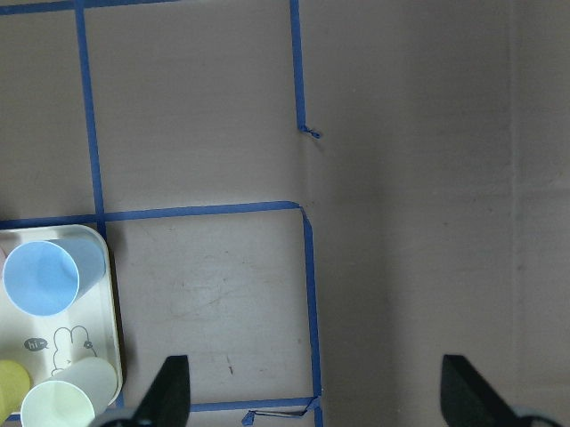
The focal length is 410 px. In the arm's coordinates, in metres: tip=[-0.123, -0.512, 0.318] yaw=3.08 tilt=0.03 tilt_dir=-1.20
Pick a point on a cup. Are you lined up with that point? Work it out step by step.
Cup: at (48, 273)
Going straight down, the gripper lands at: (301, 243)
Error right in the picture ≈ -0.283 m
Error up in the picture ≈ -0.028 m
Picture right, in the arm's axes = (cos(yaw), sin(yaw)) = (cos(3.08), sin(3.08)) = (-0.998, 0.062)
Picture up, in the arm's axes = (-sin(yaw), cos(yaw)) = (-0.062, -0.998)
Move = error right × picture right + error up × picture up = -0.283 × (-0.998, 0.062) + (-0.028) × (-0.062, -0.998) = (0.284, 0.010) m
New position = tip + move = (-0.123, -0.512) + (0.284, 0.010) = (0.161, -0.502) m
Distance to move = √(0.284² + 0.010²) = 0.284 m
Lined up (within 0.02 m)? 0.284 ≥ 0.02, so no
